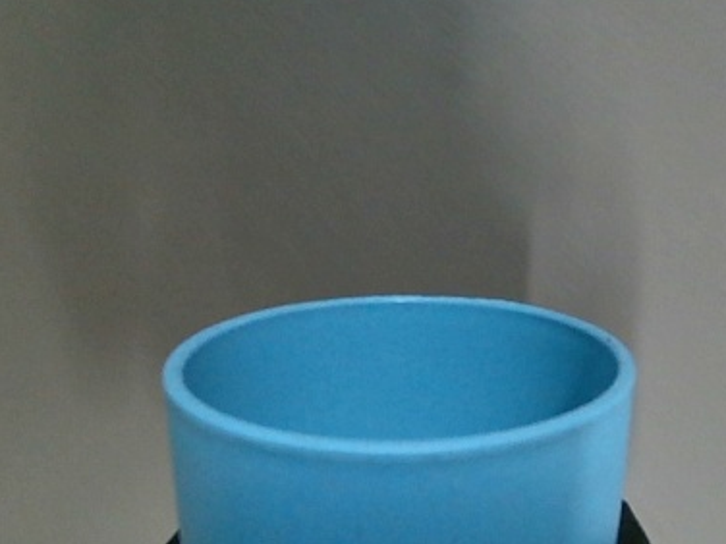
How far away from the viewer does the cup at pixel (398, 514) sit?

The camera sees the cup at pixel (398, 514) at a depth of 0.093 m.

Compared with pixel (311, 504), is pixel (657, 359) farther from the camera? Answer yes or no.

Yes

Estimate the distance between the camera and pixel (448, 139).

Seen from the camera, pixel (448, 139) lies at a depth of 0.182 m.

Could you check which is nearer to the camera, pixel (95, 359) or pixel (248, 512)?

Of pixel (95, 359) and pixel (248, 512), nearest the camera position is pixel (248, 512).

In this picture, how far from the camera is pixel (279, 489)?

Pixel (279, 489) has a depth from the camera of 0.097 m.

